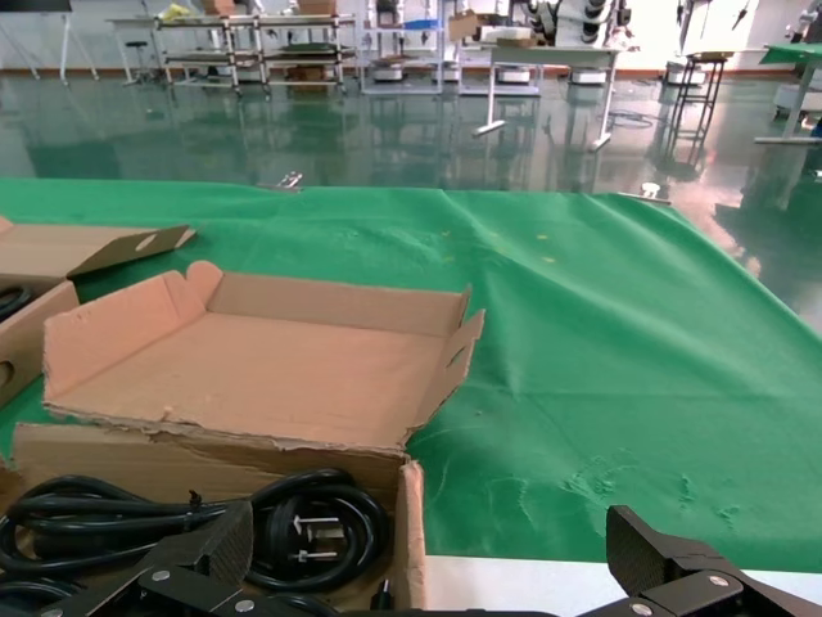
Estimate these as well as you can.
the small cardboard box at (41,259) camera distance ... 500 mm
